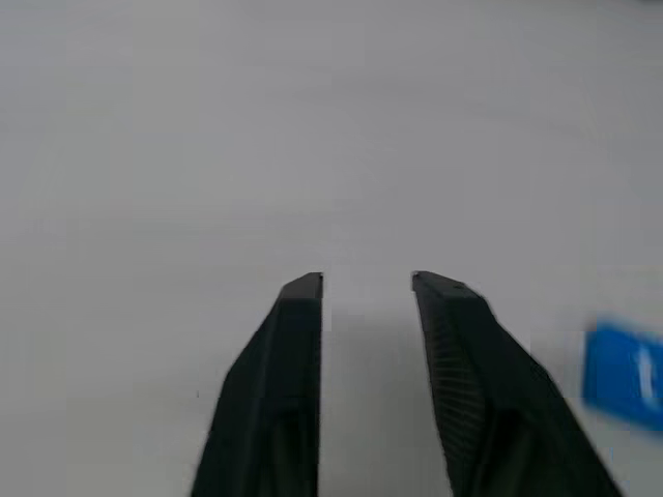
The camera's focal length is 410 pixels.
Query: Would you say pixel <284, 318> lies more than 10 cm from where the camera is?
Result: no
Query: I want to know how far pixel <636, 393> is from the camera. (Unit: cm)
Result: approx. 12.8 cm
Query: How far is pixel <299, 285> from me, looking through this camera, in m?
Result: approx. 0.084 m
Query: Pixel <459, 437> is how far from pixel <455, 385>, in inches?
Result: approx. 0.3 in
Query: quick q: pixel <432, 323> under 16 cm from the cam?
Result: yes
